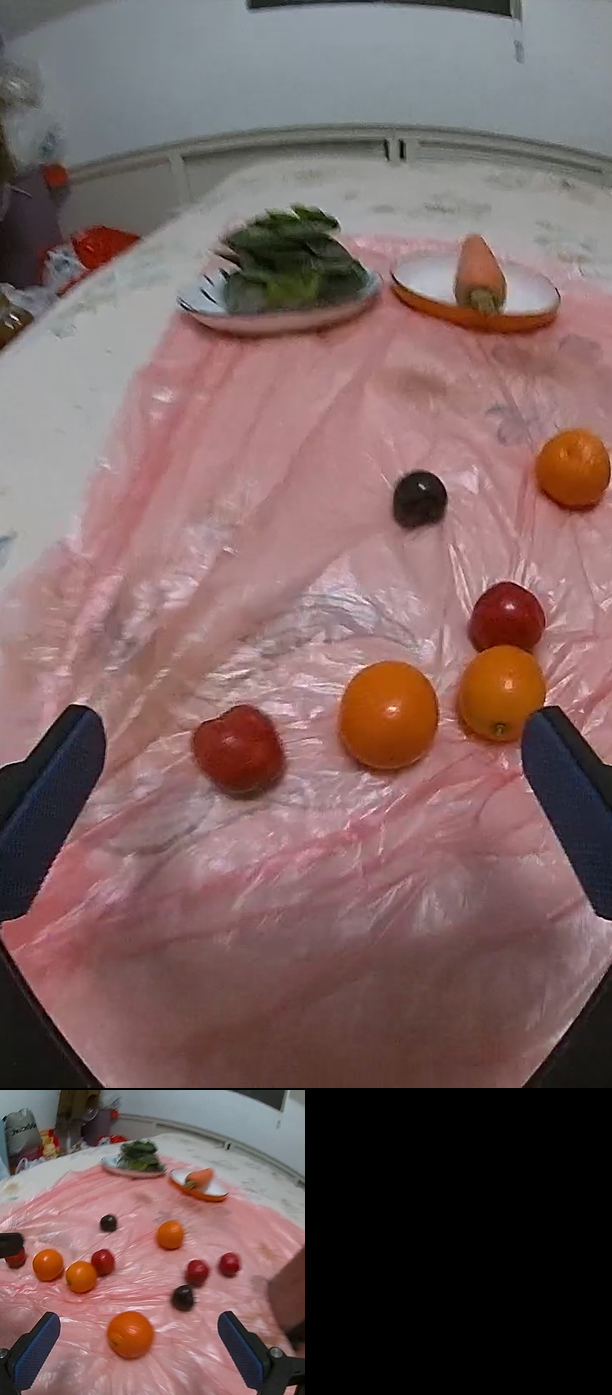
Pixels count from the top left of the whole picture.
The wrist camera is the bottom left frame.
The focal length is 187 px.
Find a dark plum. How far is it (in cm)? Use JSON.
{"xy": [182, 1297], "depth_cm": 20.0}
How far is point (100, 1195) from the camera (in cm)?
34.5
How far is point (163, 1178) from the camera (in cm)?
47.7
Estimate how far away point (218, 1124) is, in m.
1.361
